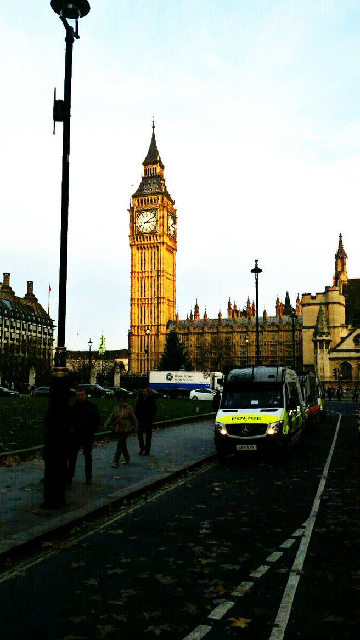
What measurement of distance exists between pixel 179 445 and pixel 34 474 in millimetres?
6969

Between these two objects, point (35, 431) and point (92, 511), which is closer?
point (92, 511)

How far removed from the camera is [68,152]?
931cm

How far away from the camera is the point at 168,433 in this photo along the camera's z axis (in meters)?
21.8

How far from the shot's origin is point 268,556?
638cm

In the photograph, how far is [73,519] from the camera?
775 centimetres

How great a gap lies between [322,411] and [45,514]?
26405mm

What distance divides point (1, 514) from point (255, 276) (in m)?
23.6

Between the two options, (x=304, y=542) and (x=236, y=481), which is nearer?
(x=304, y=542)

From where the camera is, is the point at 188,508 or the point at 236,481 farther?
the point at 236,481

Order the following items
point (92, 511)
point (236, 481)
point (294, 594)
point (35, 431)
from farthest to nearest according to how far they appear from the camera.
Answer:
1. point (35, 431)
2. point (236, 481)
3. point (92, 511)
4. point (294, 594)

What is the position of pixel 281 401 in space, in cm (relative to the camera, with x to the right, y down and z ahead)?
(283, 227, 1516)

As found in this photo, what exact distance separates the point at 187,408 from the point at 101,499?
2957 cm

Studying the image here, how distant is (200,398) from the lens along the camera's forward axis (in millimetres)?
59274

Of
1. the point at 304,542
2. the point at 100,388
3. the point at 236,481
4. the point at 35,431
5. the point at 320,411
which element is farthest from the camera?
the point at 100,388

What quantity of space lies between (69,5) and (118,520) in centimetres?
810

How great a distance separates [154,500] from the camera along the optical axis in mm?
9685

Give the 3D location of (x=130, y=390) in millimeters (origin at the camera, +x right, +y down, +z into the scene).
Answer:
(-7229, 10315, 79489)

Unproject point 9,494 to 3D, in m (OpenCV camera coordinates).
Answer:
(-2.90, 2.98, 9.29)

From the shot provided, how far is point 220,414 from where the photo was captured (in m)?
14.6

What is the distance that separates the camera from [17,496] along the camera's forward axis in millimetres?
9171

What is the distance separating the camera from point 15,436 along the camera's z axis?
18.0 metres

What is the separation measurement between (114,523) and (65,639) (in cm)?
380
